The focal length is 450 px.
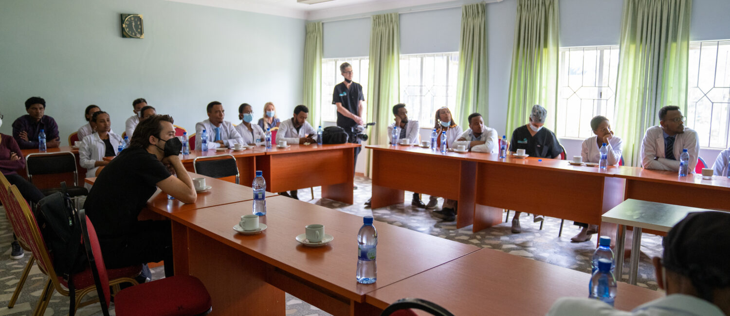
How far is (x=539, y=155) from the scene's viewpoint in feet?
15.7

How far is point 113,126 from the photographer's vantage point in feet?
20.6

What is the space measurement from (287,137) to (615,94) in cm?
395

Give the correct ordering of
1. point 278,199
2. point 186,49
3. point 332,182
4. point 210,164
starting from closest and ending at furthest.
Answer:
point 278,199, point 210,164, point 332,182, point 186,49

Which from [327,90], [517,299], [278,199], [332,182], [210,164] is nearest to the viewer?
[517,299]

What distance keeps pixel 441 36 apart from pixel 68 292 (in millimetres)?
5780

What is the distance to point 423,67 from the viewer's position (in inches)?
282

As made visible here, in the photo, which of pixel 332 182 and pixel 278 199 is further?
pixel 332 182

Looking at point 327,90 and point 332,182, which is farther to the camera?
point 327,90

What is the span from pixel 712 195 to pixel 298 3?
640 centimetres

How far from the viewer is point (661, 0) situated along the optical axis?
4.80 metres

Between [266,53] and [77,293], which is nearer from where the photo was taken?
[77,293]

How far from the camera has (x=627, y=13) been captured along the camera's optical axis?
504 centimetres

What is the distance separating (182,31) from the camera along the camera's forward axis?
6789 mm

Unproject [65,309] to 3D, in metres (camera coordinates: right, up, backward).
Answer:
(-1.78, -0.90, -2.70)

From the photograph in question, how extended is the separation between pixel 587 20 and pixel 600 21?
14cm

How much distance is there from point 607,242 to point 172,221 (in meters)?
2.00

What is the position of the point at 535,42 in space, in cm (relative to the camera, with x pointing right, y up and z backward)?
(212, 145, -566)

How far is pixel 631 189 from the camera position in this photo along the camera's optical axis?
3562 millimetres

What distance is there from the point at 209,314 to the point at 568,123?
516 centimetres

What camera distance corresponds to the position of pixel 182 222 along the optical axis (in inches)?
86.7

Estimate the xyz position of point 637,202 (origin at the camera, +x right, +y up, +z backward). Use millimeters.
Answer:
(1685, -275, -2811)

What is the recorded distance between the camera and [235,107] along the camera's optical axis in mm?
7594
